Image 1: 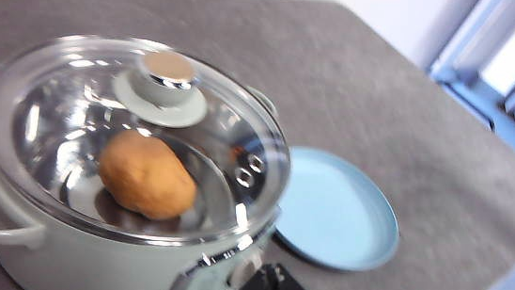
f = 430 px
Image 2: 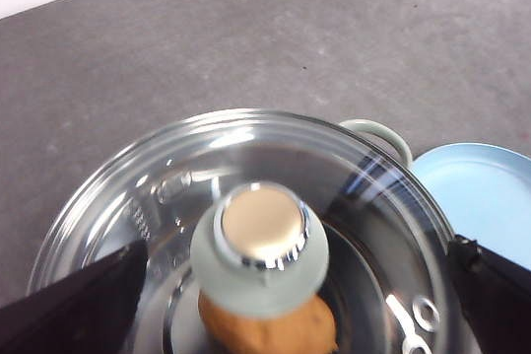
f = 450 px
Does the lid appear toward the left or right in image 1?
Left
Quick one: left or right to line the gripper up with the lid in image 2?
Right
